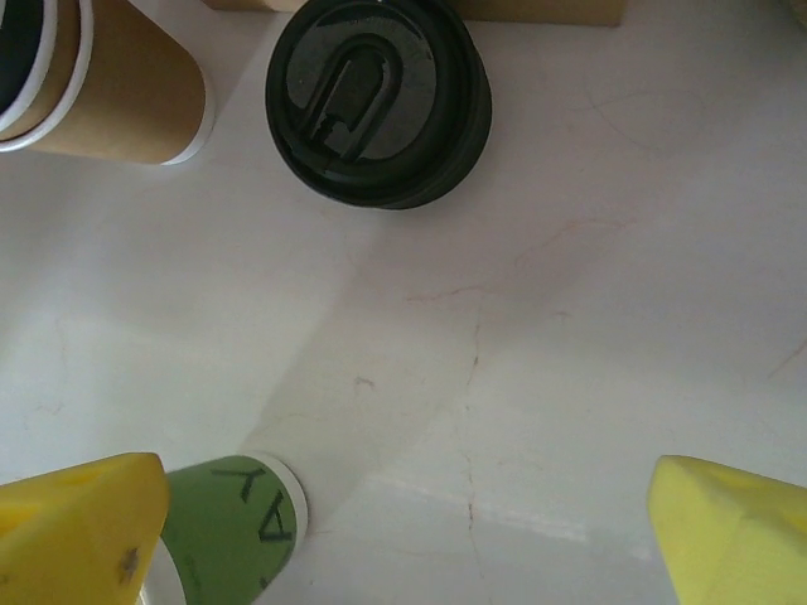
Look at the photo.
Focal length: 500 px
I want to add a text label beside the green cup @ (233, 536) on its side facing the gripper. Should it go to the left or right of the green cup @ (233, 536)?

Right

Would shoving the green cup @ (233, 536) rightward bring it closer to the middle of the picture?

Yes

